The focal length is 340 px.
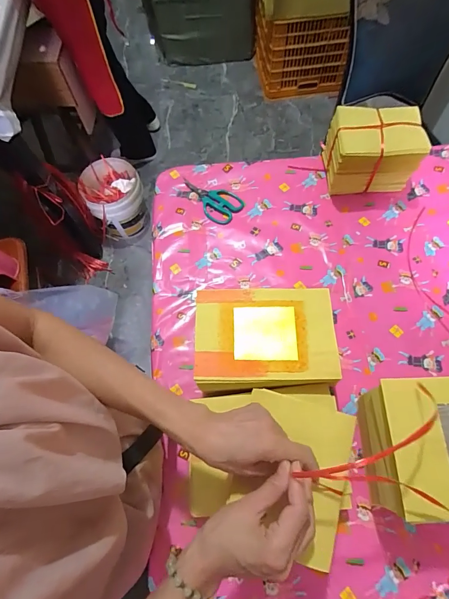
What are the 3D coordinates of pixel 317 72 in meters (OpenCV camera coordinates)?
(0.458, -1.113, 1.691)

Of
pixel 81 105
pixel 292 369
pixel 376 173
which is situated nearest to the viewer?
pixel 292 369

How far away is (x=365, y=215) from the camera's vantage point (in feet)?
2.444

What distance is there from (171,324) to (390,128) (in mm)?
563

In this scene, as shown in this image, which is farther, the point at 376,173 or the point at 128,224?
the point at 128,224

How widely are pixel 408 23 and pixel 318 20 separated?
24.41 inches

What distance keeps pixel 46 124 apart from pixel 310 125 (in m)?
1.245

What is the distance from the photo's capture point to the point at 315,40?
5.123ft

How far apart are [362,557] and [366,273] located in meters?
0.483

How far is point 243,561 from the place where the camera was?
0.303 m

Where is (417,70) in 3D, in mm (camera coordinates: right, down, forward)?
(649, -768, 1160)

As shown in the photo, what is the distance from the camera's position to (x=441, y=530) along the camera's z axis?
53.2 cm

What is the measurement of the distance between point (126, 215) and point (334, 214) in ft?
3.182

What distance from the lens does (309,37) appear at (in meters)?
1.540

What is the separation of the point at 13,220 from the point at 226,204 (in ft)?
6.857

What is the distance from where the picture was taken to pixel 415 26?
102.9 cm

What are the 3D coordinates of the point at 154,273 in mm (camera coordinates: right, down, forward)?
(-147, -56, 728)

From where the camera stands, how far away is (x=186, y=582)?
12.04 inches

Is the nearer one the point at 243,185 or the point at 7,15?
the point at 243,185

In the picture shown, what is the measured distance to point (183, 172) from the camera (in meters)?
0.809

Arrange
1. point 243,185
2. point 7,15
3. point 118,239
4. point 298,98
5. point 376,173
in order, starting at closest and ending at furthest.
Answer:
point 376,173
point 243,185
point 7,15
point 118,239
point 298,98

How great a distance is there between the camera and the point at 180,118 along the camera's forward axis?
1.848 m

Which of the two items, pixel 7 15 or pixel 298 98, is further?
pixel 298 98
